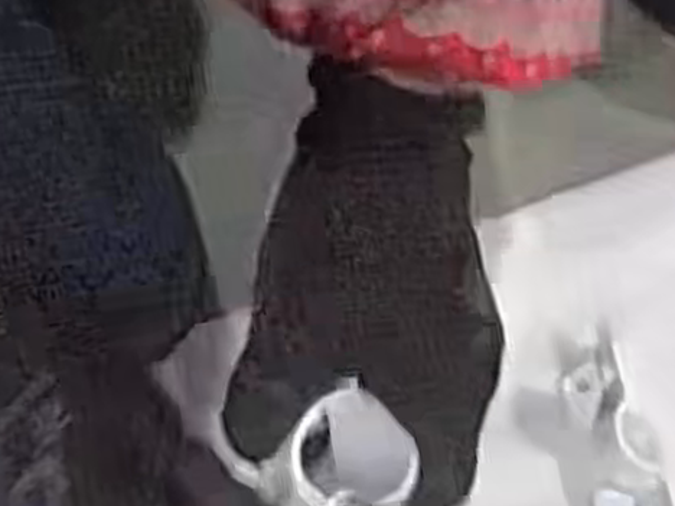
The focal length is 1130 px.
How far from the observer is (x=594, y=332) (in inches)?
19.49

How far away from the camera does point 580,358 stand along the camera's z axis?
1.612 feet

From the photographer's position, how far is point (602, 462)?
468 millimetres

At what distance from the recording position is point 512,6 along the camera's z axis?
257 millimetres

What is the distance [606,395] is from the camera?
0.471 meters

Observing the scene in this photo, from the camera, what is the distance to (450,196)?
0.303 m

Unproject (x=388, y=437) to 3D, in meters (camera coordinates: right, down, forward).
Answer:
(0.016, 0.057, 0.347)

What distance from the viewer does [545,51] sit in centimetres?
27.1

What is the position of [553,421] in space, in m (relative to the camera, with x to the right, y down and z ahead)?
(0.093, 0.072, 0.480)

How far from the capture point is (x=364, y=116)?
30.0 cm

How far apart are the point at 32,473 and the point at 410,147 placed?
0.414 feet

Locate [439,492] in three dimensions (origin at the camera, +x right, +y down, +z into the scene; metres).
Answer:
(0.029, 0.067, 0.317)

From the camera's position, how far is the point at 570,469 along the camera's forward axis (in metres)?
0.473
